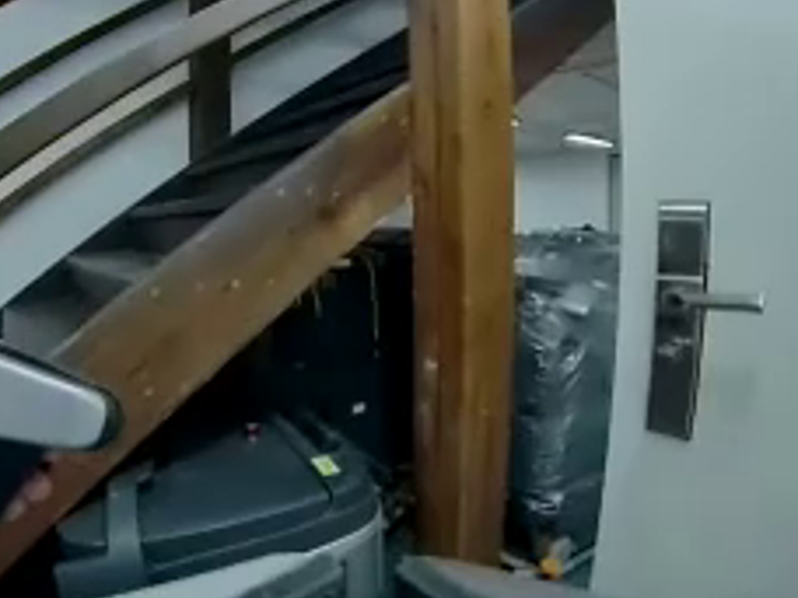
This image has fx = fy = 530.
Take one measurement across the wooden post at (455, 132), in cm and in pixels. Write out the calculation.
Actual size ≈ 18.9 cm
Edge pixels: (416, 133), (514, 131)
Apparent size = √((514 − 416)² + (133 − 131)²) = 98 px
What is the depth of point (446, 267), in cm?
97.1
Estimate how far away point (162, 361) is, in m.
0.776
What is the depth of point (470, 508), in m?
1.004
